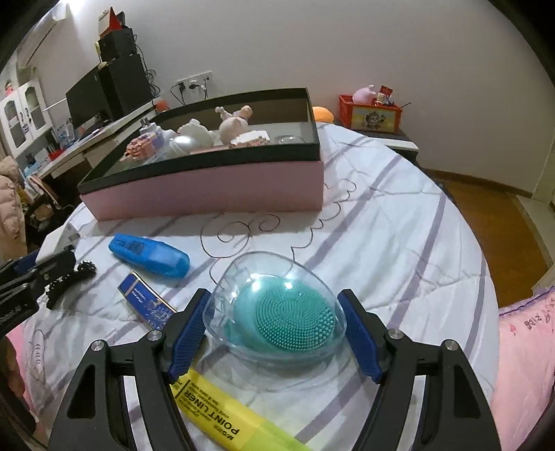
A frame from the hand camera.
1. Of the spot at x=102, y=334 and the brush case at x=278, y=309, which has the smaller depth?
brush case at x=278, y=309
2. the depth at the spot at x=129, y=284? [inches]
5.0
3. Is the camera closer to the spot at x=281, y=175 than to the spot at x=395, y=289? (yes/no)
No
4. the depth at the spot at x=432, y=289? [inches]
4.2
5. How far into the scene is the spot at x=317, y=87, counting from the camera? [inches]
38.4
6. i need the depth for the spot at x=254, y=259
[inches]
4.6
